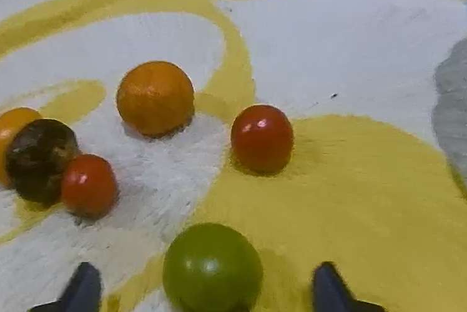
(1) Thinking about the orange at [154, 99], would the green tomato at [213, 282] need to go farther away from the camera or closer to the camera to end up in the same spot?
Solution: farther
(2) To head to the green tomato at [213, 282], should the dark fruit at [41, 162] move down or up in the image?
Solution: down
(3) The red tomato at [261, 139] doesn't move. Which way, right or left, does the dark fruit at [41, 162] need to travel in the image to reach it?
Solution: right
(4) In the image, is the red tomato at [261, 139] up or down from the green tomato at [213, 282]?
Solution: up
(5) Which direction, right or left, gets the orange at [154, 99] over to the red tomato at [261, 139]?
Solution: right
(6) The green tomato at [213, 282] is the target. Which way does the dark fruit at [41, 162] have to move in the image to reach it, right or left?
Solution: right
